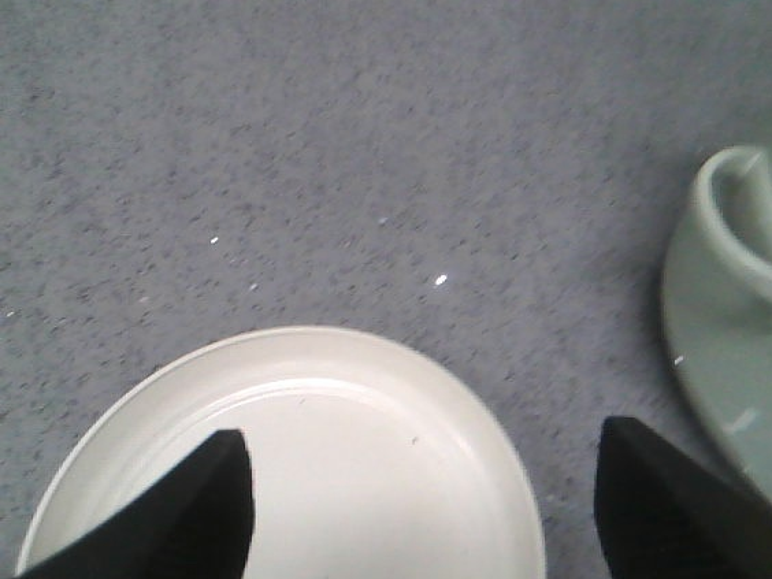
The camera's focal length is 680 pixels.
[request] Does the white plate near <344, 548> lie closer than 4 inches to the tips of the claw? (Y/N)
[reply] N
